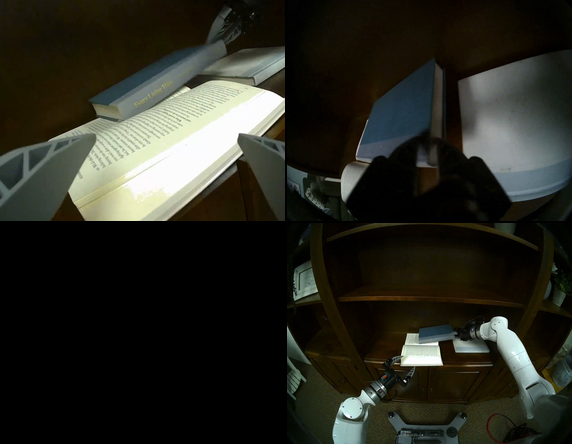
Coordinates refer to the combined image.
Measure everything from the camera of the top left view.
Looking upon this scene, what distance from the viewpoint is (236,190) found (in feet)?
0.778

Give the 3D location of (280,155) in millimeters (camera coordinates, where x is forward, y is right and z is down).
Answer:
(74, 49, 17)

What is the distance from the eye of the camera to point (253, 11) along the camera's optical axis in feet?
1.093

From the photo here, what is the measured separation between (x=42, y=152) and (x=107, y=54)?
39.0 centimetres

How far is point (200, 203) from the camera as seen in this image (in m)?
0.213

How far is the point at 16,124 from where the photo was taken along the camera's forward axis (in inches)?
15.86

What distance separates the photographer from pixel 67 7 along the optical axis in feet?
1.322

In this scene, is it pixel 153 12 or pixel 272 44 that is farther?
pixel 272 44

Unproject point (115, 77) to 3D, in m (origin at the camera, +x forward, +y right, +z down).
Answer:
(0.474, -0.060, -0.068)

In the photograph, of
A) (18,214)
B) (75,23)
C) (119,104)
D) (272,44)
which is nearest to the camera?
(18,214)

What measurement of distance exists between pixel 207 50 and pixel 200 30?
213mm

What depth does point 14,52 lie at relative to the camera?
1.246 ft

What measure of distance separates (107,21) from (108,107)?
0.213 m

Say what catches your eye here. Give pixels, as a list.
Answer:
- white paperback [158, 153]

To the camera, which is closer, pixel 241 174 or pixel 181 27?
pixel 241 174

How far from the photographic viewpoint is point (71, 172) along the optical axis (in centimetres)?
10.0

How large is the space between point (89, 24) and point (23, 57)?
0.139 m

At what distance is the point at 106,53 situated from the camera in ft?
1.494
